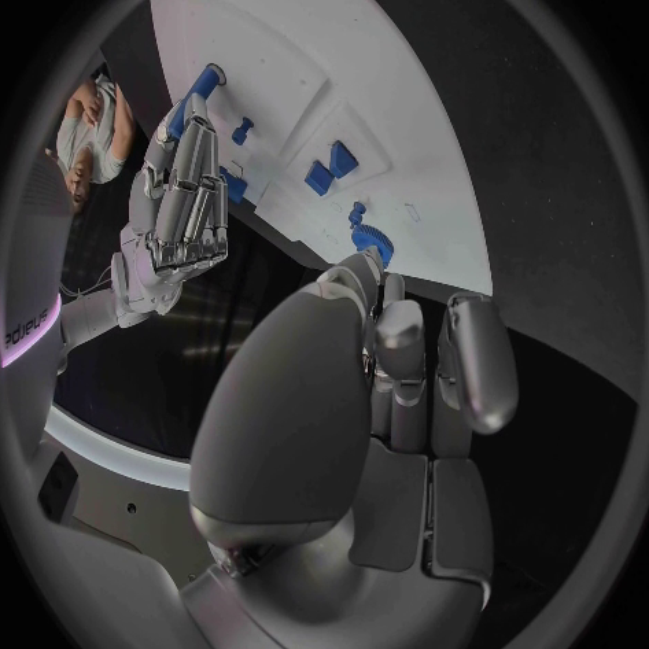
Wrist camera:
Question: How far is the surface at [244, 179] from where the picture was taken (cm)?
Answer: Around 26.6 centimeters

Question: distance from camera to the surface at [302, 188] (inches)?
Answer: Around 8.5 inches

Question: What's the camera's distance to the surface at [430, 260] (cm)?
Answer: Around 19.9 centimeters

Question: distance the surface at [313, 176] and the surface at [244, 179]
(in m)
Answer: Around 0.196 meters

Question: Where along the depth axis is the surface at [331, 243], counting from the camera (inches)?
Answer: Around 13.3 inches

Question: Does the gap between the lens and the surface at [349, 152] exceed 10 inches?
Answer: No

